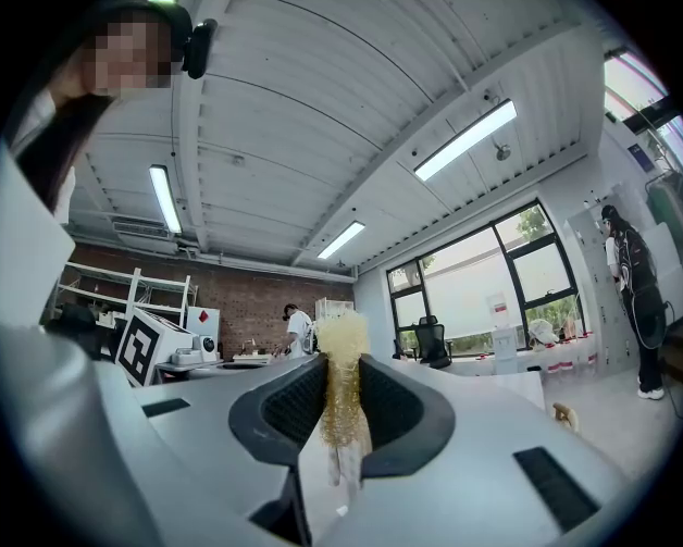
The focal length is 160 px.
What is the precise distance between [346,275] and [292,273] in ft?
5.640

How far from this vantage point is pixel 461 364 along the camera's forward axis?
205.3cm

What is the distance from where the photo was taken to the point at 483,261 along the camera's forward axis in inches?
96.02

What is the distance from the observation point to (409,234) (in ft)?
11.055

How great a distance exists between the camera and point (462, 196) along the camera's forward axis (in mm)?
2245

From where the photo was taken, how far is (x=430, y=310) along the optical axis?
3.223 meters

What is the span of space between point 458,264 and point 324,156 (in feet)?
9.941

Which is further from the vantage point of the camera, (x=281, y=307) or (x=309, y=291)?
(x=309, y=291)

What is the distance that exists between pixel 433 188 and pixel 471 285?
1881 mm

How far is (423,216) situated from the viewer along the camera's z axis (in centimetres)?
280.2

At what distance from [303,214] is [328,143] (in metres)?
1.258

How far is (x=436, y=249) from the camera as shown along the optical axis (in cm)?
328.4

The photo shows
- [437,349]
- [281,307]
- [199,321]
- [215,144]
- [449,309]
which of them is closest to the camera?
[215,144]

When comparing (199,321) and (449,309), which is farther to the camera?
(449,309)

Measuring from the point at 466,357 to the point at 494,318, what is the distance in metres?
1.005

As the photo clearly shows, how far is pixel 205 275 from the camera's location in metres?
2.896

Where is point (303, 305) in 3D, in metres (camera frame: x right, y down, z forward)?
(-0.926, 0.779, 3.950)

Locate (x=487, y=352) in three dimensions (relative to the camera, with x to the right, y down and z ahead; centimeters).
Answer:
(249.8, 135.5, 207.1)

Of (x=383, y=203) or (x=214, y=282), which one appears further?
(x=214, y=282)

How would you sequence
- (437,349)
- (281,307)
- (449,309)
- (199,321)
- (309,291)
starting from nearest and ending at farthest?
(199,321), (437,349), (449,309), (281,307), (309,291)

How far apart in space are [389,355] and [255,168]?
427.0 centimetres

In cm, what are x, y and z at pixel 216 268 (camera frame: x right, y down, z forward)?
(-271.1, -12.4, 308.5)

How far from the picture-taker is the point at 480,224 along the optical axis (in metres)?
2.438
